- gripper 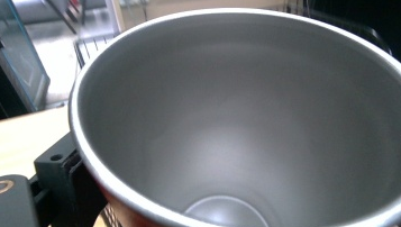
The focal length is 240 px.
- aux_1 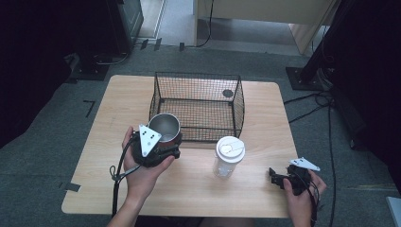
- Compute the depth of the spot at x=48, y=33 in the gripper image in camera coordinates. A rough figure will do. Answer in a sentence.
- The distance from the camera to the spot at x=48, y=33 in the gripper image is 3013 mm.
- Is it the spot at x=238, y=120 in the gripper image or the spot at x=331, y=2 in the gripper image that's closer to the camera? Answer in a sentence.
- From the camera's viewpoint, the closer of the spot at x=238, y=120 in the gripper image and the spot at x=331, y=2 in the gripper image is the spot at x=238, y=120 in the gripper image.
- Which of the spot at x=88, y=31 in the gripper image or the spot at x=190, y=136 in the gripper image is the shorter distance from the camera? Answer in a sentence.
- Of the spot at x=88, y=31 in the gripper image and the spot at x=190, y=136 in the gripper image, the camera is closer to the spot at x=190, y=136 in the gripper image.
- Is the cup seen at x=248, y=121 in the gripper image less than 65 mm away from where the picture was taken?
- No.
